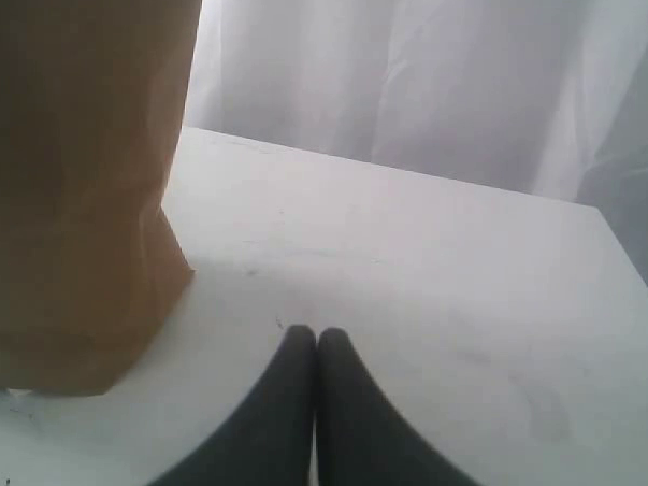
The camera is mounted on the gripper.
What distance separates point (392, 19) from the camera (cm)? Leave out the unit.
70.9
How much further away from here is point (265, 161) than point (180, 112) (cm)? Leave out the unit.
37.7
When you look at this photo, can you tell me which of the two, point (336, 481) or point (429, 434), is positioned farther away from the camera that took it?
point (429, 434)
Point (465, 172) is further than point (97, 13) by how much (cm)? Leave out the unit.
56.1
